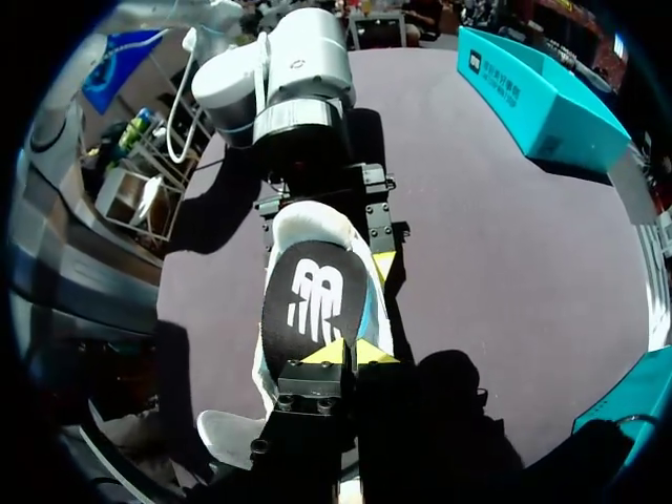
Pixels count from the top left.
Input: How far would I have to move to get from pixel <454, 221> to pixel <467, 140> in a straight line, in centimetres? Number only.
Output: 16.2
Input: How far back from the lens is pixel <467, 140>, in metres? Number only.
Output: 0.279
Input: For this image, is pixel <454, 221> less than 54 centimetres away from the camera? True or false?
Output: True.
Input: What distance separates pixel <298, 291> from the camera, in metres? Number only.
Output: 0.122
